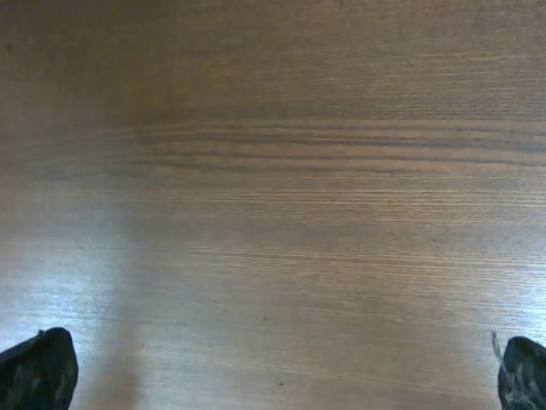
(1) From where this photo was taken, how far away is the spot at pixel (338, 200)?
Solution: Roughly 31.9 centimeters
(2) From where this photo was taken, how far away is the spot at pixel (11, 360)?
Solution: Roughly 7.8 centimeters
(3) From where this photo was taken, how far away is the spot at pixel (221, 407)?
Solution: Roughly 40.3 centimeters
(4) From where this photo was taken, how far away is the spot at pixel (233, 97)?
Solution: Roughly 32.0 centimeters
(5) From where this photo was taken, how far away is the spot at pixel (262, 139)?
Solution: Roughly 32.3 centimeters
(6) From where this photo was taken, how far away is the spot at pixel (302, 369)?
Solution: Roughly 36.7 centimeters
